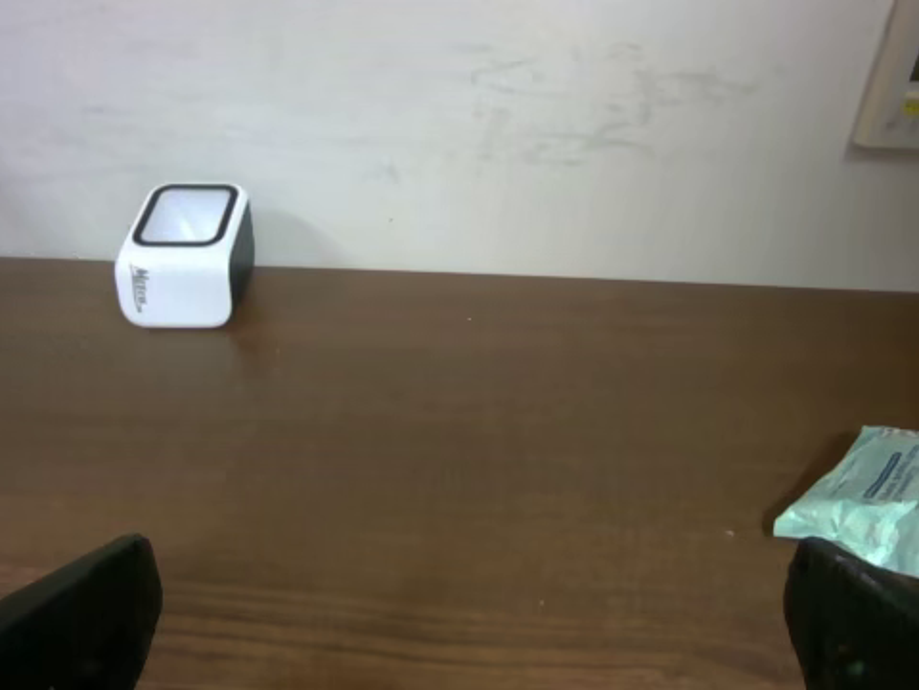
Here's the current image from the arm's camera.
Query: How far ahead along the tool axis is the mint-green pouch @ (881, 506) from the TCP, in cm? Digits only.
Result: 17.2
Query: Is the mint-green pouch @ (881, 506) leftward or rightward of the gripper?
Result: right
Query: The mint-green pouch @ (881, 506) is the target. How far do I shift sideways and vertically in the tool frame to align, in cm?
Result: 20.4 to the right, 12.8 down
